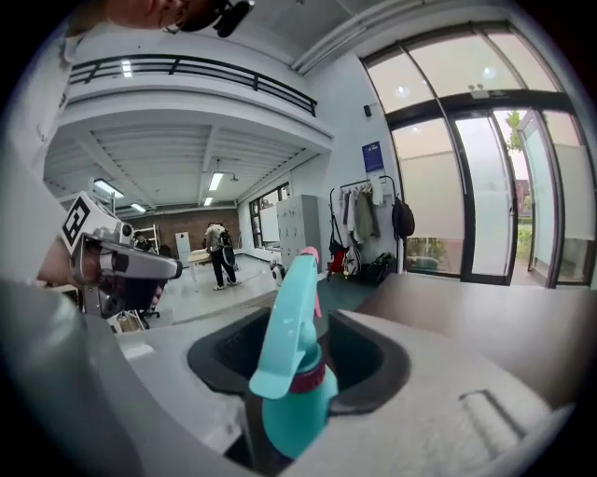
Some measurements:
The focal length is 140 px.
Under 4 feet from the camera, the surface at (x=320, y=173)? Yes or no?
no
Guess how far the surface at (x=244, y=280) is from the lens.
10.7 feet
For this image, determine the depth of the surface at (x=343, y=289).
6.3 feet
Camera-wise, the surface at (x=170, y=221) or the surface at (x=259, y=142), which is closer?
the surface at (x=259, y=142)
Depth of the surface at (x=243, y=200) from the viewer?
17.7 feet
